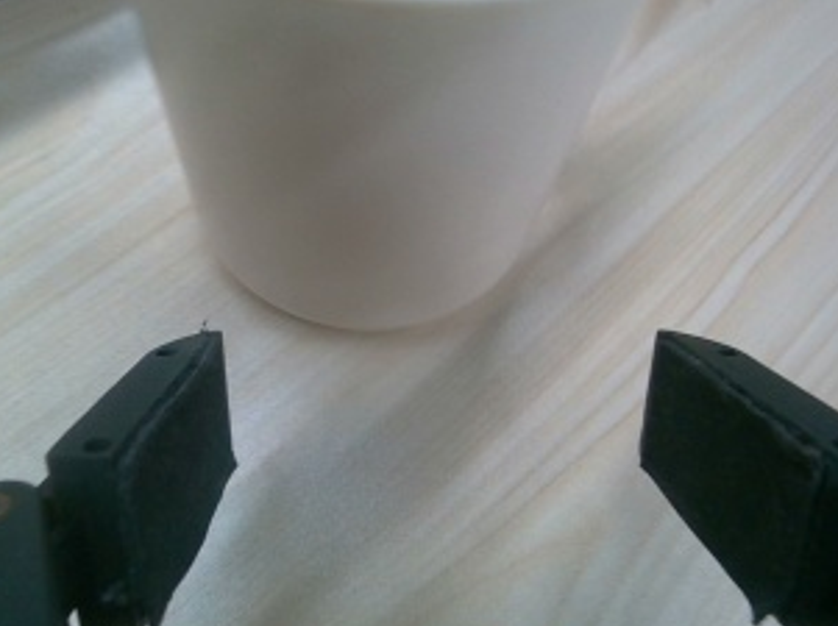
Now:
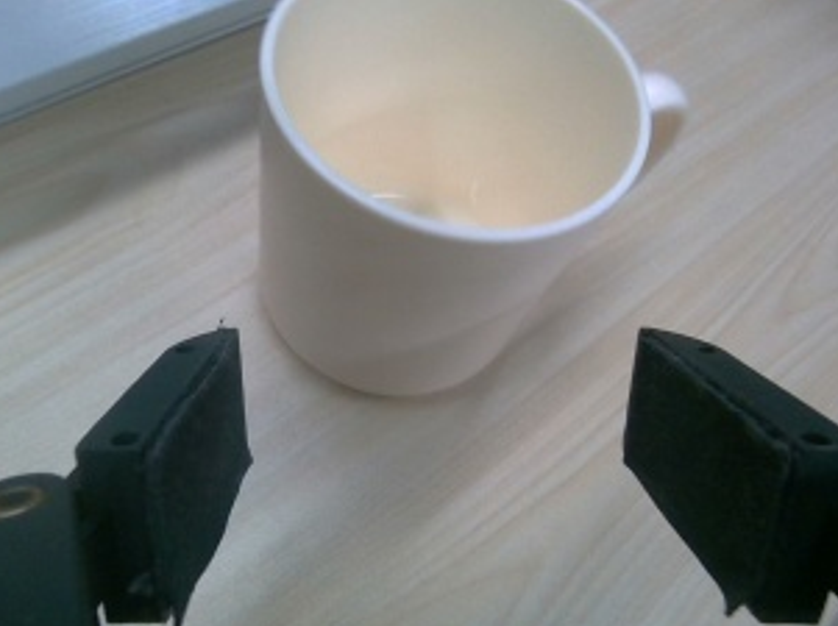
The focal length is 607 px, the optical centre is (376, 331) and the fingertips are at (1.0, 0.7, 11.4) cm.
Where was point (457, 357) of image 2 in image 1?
[457, 282]
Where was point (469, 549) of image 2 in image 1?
[501, 520]
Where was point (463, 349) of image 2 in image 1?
[462, 272]
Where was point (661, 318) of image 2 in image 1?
[720, 207]
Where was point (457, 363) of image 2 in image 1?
[459, 287]
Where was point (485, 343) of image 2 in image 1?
[490, 263]
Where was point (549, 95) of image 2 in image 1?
out of view
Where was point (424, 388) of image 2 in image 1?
[422, 316]
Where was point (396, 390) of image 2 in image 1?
[387, 324]
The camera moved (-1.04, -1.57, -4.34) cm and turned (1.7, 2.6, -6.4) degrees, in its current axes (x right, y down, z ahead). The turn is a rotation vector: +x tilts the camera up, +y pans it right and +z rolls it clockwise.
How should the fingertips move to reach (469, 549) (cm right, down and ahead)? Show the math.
Match in image 1: (501, 520)
Lens distortion: small
With the camera's turn undone = (501, 520) rotated by (-1.7, -2.6, 6.4) degrees = (451, 550)
Shift in x = 451 − 469 = -18 px
Pixels from centre = 451 − 376 = 75 px
Depth = (focal length × move right − pixels from centre × move ahead) / shift = (607 × (-1.04) − 75 × (-4.34)) / (-18) = (-631.28 − (-325.5)) / (-18) = -305.78 / (-18) = 17.0 cm
Right of the camera = (x − centre x) × depth / focal length = (469 − 376) × 17.0 / 607 = 2.6 cm
Down from the camera = (y − centre y) × depth / focal length = (549 − 331) × 17.0 / 607 = 6.1 cm
Offset = (right, down, depth) − fingertips = (2.6, 6.1, 17.0) − (1.0, 0.7, 11.4) = (1.6, 5.4, 5.6) cm
Between the fingers? no
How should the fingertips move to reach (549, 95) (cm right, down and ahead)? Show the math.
Match in image 1: out of view, so can't triangulate
Depth ≈ 15.6 cm
Right of the camera = (x − centre x) × depth / focal length = (549 − 376) × 15.6 / 607 = 4.4 cm
Down from the camera = (y − centre y) × depth / focal length = (95 − 331) × 15.6 / 607 = -6.1 cm
Offset = (right, down, depth) − fingertips = (4.4, -6.1, 15.6) − (1.0, 0.7, 11.4) = (3.4, -6.8, 4.2) cm
Between the fingers? no
